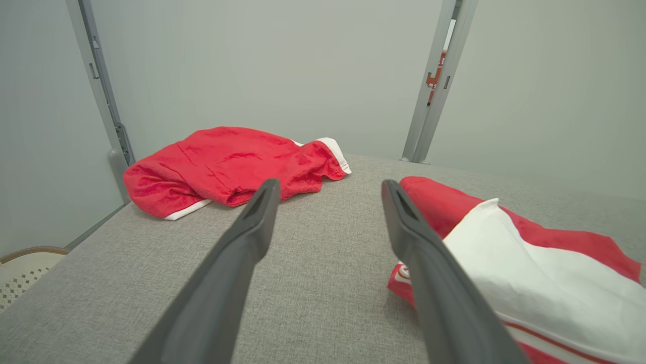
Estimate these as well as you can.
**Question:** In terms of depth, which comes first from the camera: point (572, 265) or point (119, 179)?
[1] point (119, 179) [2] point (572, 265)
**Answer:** 2

